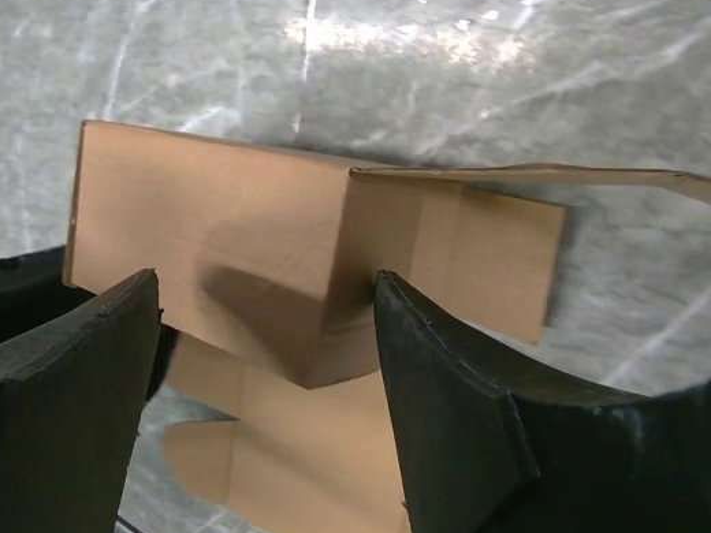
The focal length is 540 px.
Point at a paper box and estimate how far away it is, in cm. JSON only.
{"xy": [265, 241], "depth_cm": 15.0}
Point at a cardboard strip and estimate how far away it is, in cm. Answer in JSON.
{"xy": [688, 185], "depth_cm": 18.0}
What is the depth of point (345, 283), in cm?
14.7
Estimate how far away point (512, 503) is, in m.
0.062
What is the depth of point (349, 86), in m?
0.239
